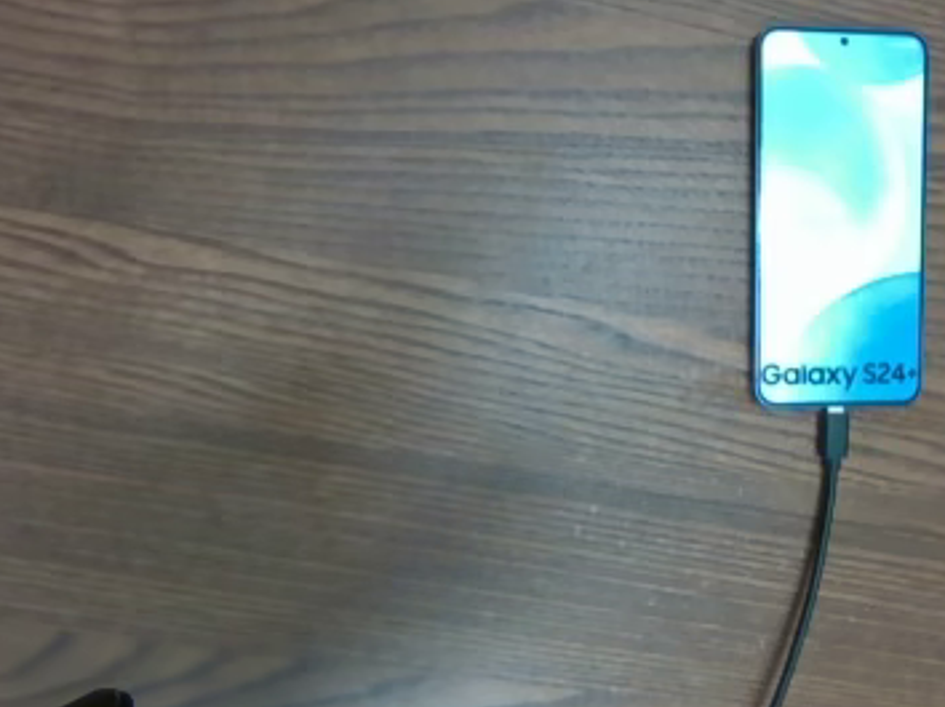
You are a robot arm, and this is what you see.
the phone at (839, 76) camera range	360 millimetres.
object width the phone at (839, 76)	74 millimetres.
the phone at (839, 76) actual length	156 millimetres.
